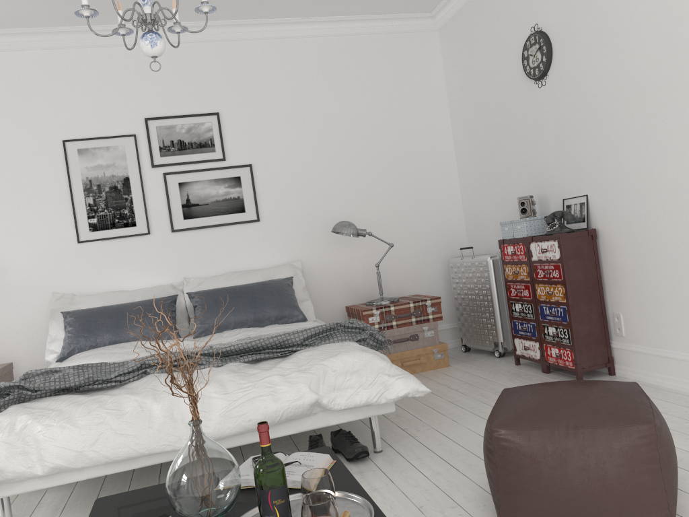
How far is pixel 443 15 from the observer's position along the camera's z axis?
17.4 ft

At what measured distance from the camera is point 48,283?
4.61 metres

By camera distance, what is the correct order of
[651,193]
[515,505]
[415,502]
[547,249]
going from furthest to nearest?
[547,249], [651,193], [415,502], [515,505]

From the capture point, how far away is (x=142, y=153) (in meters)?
4.81

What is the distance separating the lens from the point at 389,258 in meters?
5.32

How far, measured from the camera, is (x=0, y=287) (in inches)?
178

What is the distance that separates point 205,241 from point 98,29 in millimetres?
1844

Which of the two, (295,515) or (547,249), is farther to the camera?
(547,249)

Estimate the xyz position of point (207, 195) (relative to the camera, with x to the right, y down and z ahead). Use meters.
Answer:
(-1.13, -0.52, 4.92)

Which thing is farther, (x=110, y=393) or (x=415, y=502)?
(x=110, y=393)

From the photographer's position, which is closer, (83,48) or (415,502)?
(415,502)

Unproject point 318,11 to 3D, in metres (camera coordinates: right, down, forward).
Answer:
(-0.22, -2.07, 5.00)

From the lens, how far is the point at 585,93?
3.70 metres

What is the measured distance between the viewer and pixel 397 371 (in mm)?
2858

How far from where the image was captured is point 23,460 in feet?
7.95

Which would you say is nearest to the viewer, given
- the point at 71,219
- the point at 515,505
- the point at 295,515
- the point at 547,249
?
the point at 295,515

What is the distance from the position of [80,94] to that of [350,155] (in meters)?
2.23

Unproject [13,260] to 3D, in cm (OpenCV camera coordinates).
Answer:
(-253, 1, 455)

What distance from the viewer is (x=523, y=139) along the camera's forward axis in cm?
442

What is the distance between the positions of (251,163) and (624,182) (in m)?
2.89

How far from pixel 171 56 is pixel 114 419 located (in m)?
3.33

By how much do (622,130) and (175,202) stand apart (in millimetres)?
3310

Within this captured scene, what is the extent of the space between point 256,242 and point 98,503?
3207mm
